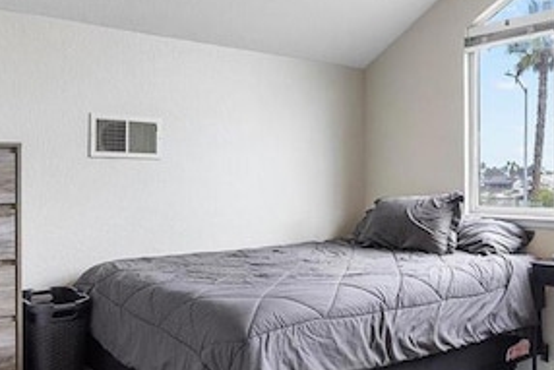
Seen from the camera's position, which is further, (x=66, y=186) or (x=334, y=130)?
(x=334, y=130)

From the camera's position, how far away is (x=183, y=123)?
3.67 metres

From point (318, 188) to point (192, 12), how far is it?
58.6 inches

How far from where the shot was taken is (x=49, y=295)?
3117 mm

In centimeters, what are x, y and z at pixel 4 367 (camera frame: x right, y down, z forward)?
(-112, 76, 266)

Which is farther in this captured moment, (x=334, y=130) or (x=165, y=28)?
(x=334, y=130)

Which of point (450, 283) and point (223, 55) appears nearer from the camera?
point (450, 283)

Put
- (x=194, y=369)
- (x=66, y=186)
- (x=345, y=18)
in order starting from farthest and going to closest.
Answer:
(x=345, y=18), (x=66, y=186), (x=194, y=369)

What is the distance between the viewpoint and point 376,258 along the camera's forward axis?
3.16m

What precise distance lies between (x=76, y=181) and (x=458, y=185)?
227 centimetres

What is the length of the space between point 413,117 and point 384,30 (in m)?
0.63

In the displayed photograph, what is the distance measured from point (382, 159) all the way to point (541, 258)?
143cm

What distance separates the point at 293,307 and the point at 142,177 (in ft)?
5.34

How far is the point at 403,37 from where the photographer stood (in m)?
4.21

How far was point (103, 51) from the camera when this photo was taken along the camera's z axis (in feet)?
11.2

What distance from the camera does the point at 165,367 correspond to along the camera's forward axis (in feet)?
7.60

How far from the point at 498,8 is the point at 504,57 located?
0.30m

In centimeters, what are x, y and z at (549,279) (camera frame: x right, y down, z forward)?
(141, 49, 301)

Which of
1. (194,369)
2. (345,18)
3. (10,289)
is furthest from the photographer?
(345,18)

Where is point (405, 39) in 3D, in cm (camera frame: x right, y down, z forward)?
(91, -102, 420)

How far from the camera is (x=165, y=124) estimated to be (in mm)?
3601

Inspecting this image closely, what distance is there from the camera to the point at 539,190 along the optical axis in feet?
11.4

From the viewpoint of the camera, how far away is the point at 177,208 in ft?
11.9
